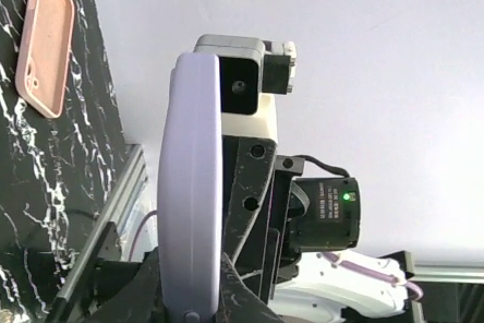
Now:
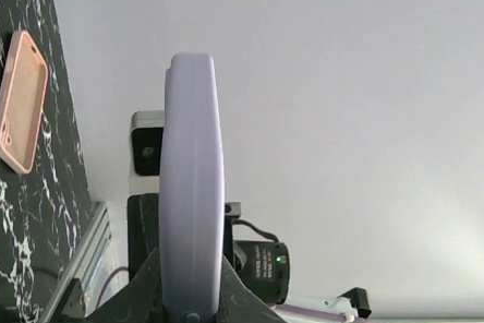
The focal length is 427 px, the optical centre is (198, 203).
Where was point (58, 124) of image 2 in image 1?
[88, 64]
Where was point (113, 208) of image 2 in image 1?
[150, 150]
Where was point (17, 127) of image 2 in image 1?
[44, 69]
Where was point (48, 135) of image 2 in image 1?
[78, 77]
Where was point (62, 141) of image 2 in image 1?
[93, 82]
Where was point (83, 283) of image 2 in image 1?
[118, 226]
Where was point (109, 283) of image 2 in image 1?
[145, 225]
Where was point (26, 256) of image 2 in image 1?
[60, 202]
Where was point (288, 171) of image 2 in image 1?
[332, 112]
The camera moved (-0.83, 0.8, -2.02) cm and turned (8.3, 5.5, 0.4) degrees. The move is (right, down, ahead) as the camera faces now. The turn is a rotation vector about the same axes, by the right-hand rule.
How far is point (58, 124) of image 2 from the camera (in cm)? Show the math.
Same point in image 1: (88, 64)
Lens distortion: small
With the camera's turn undone = (88, 64) rotated by (-8.3, -5.5, -0.4) degrees = (47, 128)
Parallax in x = 47 − 58 = -11 px
Pixels from centre = 47 − 198 = -151 px
Depth = (focal length × move right − pixels from centre × move ahead) / parallax = (427 × (-0.83) − (-151) × (-2.02)) / (-11) = (-354.41 − 305.02) / (-11) = -659.43 / (-11) = 59.9 cm
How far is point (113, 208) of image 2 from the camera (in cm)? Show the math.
Same point in image 1: (150, 150)
Lens distortion: small
With the camera's turn undone = (150, 150) rotated by (-8.3, -5.5, -0.4) degrees = (108, 212)
Parallax in x = 108 − 113 = -5 px, too small to triangulate
Depth by eye ≈ 83.3 cm
